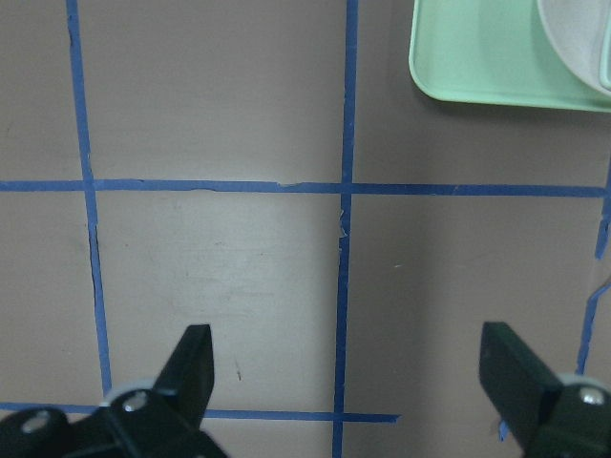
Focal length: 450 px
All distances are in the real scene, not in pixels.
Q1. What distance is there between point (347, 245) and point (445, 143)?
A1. 12.8 centimeters

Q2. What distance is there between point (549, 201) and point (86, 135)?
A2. 42.5 centimeters

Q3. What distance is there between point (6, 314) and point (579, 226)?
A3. 56.1 centimeters

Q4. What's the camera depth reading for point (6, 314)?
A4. 44.5 centimeters

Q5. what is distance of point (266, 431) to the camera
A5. 46.6 centimeters

